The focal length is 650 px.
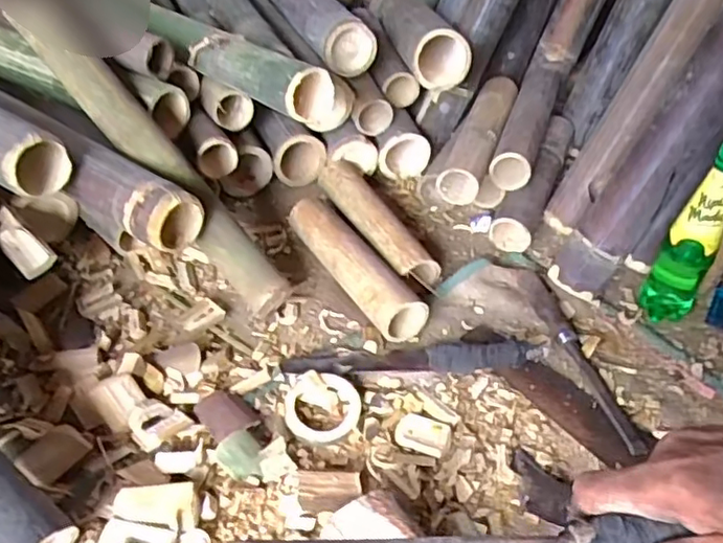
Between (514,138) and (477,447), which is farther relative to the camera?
(514,138)

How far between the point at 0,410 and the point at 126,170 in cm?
25.4

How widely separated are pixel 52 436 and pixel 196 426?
4.84 inches

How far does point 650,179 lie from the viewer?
685mm

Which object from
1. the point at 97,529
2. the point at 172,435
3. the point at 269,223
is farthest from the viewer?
the point at 269,223

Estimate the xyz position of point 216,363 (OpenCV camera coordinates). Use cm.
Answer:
(-14.8, 9.4, 66.0)

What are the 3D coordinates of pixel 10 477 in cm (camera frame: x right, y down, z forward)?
(-25.8, 15.2, 47.5)

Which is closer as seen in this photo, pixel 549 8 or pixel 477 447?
pixel 477 447

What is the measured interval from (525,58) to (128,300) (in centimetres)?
72.3

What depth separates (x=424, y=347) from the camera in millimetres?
681

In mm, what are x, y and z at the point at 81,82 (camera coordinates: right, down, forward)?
(-307, -207, 706)

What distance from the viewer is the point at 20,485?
48.1 cm

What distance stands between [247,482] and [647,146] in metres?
0.53

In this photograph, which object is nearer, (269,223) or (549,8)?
(269,223)

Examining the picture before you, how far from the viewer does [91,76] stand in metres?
0.71

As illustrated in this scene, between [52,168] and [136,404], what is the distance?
0.797 feet

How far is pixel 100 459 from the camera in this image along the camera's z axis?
0.56m

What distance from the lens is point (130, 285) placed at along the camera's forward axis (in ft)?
2.43

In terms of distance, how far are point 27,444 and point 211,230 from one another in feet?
0.88

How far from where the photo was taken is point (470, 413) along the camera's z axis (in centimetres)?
63.8

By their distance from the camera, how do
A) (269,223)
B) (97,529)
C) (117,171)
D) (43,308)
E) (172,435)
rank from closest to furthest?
(97,529)
(172,435)
(117,171)
(43,308)
(269,223)

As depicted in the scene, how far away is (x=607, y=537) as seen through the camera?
1.081 ft

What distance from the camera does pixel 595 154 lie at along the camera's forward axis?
0.79 m
